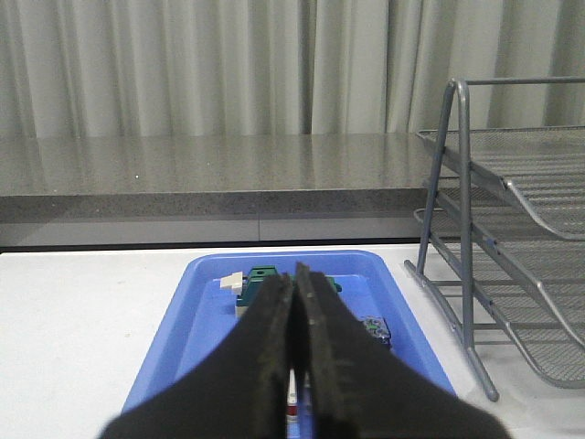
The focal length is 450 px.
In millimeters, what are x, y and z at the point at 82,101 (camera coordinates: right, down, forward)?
(-593, -274, 1271)

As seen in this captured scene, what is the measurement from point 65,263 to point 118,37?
0.79 m

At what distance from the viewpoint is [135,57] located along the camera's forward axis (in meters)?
1.22

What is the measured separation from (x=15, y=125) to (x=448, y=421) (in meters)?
1.53

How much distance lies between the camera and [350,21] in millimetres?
1193

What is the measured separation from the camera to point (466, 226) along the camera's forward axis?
1.416 ft

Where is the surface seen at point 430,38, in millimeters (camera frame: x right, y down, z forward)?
(364, -427, 1203)

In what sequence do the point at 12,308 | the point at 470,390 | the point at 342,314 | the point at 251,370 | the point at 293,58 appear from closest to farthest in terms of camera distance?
the point at 251,370
the point at 342,314
the point at 470,390
the point at 12,308
the point at 293,58

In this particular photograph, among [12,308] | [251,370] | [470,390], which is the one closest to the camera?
[251,370]

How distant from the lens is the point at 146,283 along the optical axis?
2.028 ft

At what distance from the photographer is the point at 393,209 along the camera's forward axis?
0.72 m

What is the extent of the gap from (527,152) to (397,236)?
23.0 centimetres

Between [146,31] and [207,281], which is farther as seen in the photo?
[146,31]

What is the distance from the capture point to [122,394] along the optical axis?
410mm

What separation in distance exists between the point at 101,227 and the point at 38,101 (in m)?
0.74

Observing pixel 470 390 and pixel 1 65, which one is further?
pixel 1 65

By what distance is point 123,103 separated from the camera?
1300 millimetres

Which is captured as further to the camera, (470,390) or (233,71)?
(233,71)

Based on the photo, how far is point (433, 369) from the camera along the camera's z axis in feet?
1.27

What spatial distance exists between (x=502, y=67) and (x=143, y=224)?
1.06 metres

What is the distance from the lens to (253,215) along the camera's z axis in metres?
0.72

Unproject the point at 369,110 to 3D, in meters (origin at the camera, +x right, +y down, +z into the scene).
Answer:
(0.215, -0.250, 1.261)

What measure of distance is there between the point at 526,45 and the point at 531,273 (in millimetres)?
1114
